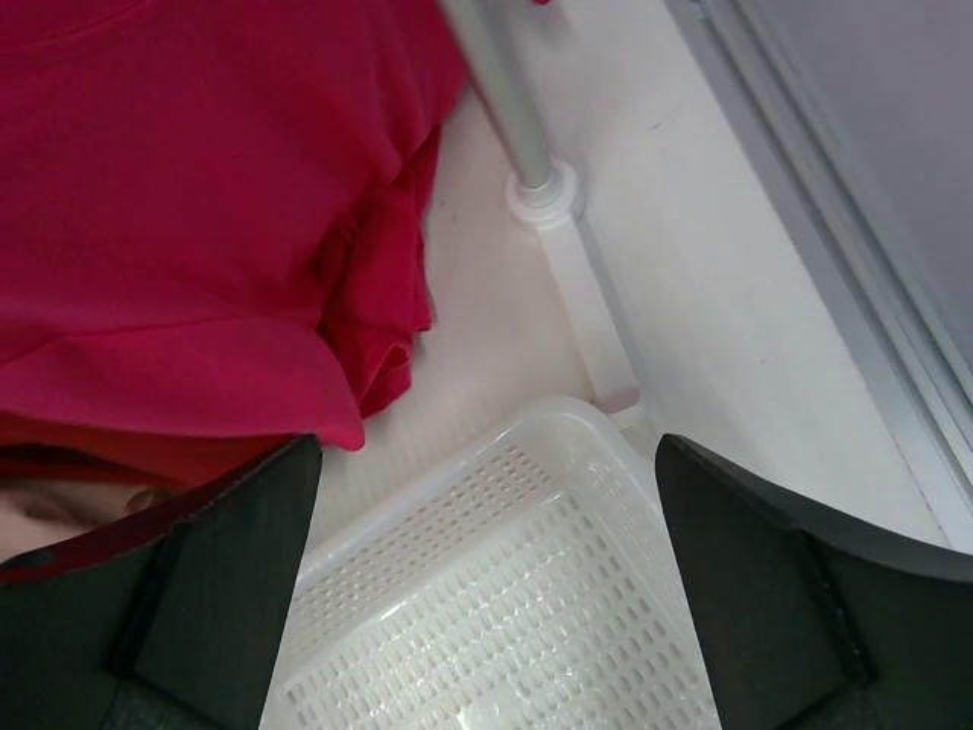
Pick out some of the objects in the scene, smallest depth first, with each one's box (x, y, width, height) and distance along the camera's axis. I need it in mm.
red cloth: [0, 0, 465, 484]; 269 mm
white plastic basket: [265, 400, 454, 330]; 406 mm

